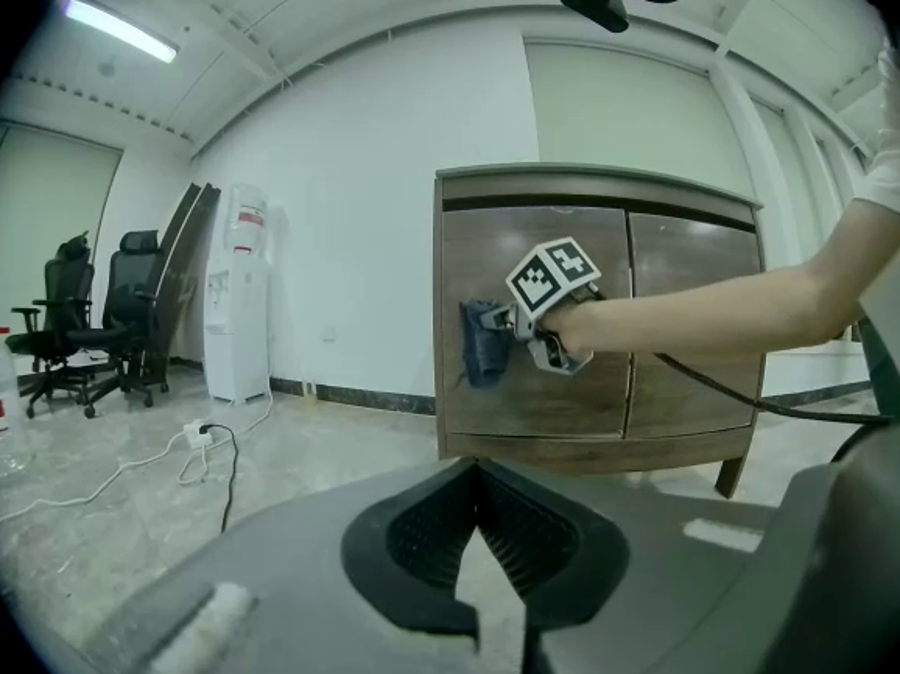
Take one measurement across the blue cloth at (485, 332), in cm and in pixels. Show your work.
Physical span ≈ 15.6 cm
Edge pixels: (484, 300), (489, 387)
Span in the image = √((489 − 484)² + (387 − 300)²) = 87 px
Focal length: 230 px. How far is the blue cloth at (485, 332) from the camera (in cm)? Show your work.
Depth = focal length × physical span / span in the image = 230 × 15.6 / 87 = 41.2 cm
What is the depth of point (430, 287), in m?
0.99
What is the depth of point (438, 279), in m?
0.44
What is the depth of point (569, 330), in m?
0.27
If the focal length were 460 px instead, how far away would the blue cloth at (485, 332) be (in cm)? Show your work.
Depth = focal length × physical span / span in the image = 460 × 15.6 / 87 = 82.5 cm
